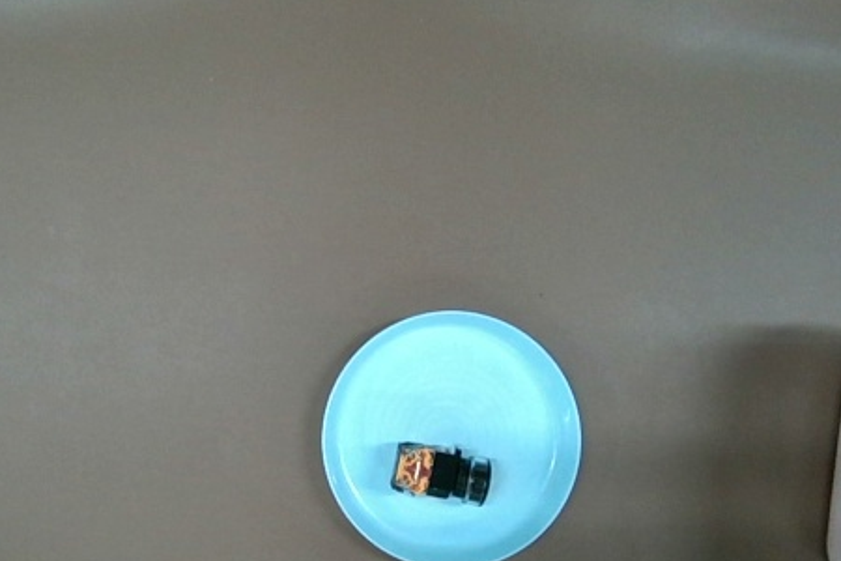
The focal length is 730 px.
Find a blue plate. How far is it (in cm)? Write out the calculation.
Location: (447, 380)
Edges: (337, 383), (566, 498)
Span in the image = sqrt((566 - 337)^2 + (498 - 383)^2) = 256 px
Physical span ≈ 18.4 cm
Distance = focal length * physical span / span in the image = 730 * 18.4 / 256 = 52.5 cm
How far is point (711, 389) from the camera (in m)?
0.536
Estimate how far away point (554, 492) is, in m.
0.523
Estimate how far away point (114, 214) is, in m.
0.539
